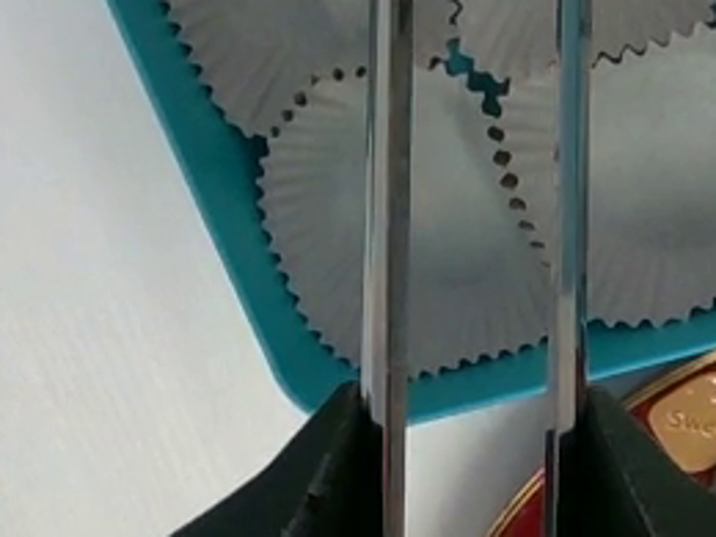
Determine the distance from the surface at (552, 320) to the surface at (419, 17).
7.3 cm

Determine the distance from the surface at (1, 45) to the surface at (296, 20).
8.4 cm

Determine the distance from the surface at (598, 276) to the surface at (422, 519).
10.2 cm

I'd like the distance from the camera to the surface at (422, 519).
31.4 cm

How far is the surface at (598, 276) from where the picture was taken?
25.0 cm

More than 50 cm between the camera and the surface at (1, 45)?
No

